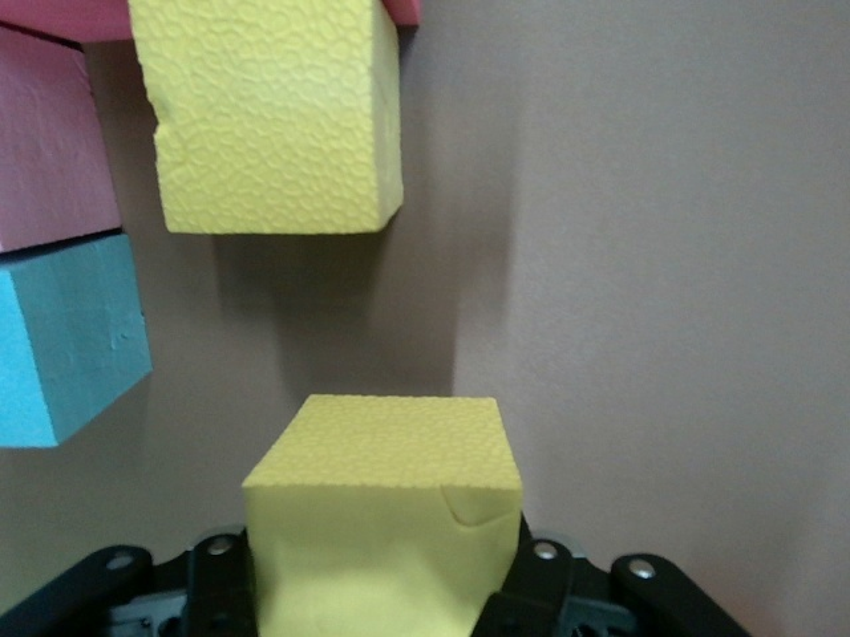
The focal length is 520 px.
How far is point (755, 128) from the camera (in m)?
0.179
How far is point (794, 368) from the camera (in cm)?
20.7
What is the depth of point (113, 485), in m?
0.237
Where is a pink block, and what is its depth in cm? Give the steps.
Location: (57, 195)
Edges: (60, 45), (60, 239)
Size in pixels = 239 - 45 = 194 px
Real size: about 6.4 cm
Distance = focal length * real size / size in pixels = 520 * 6.4 / 194 = 17.2 cm
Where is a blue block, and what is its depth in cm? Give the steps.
Location: (75, 351)
Edges: (75, 242), (75, 431)
Size in pixels = 431 - 242 = 189 px
Real size: about 6.4 cm
Distance = focal length * real size / size in pixels = 520 * 6.4 / 189 = 17.6 cm
